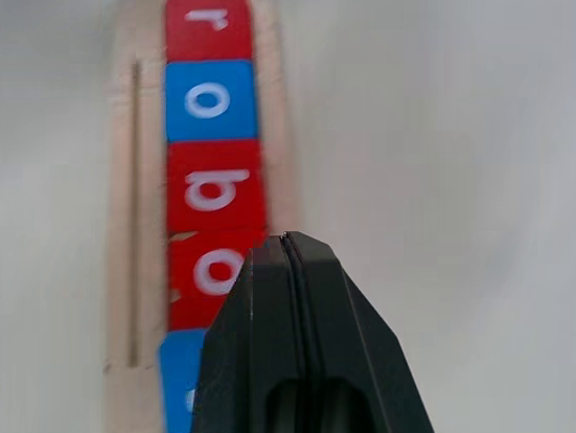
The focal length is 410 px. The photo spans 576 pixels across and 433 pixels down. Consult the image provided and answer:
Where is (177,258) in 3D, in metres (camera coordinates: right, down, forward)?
(-0.034, 0.013, 0.124)

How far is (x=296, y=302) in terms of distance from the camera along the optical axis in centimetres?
6.8

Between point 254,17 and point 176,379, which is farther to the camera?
point 254,17

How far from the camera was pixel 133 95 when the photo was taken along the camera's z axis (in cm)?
14.7

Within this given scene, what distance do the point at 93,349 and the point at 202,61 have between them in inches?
4.14

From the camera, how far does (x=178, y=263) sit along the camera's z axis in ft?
0.406

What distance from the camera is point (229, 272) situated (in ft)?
0.401

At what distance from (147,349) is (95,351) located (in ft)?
0.056

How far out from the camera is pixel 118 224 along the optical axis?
0.131 meters

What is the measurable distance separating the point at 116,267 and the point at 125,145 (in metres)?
0.043

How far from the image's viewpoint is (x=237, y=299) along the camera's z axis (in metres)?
0.070

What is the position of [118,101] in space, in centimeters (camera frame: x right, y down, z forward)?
(-6.2, -4.2, 14.6)

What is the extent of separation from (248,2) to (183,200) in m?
0.089

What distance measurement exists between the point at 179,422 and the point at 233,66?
118 millimetres

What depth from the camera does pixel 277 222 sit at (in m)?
0.134

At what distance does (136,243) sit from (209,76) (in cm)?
6.5

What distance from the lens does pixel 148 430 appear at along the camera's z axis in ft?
0.369

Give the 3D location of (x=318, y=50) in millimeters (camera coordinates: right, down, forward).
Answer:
(12, -65, 161)

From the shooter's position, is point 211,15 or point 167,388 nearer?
point 167,388

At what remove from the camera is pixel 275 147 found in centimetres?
14.3
